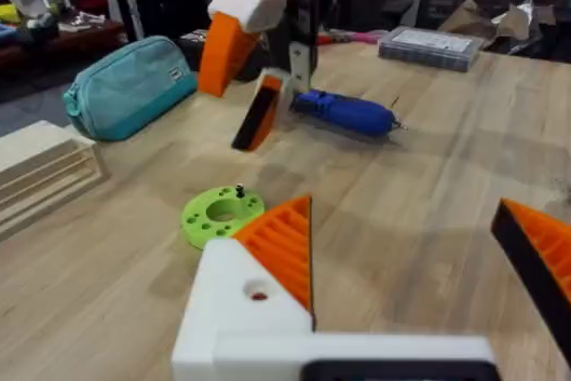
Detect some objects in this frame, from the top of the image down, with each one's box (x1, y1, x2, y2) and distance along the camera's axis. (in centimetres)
- teal pencil case: [63, 36, 196, 140]; 55.6 cm
- blue electric screwdriver: [291, 90, 406, 137]; 55.5 cm
- green plastic ring: [181, 187, 266, 249]; 43.2 cm

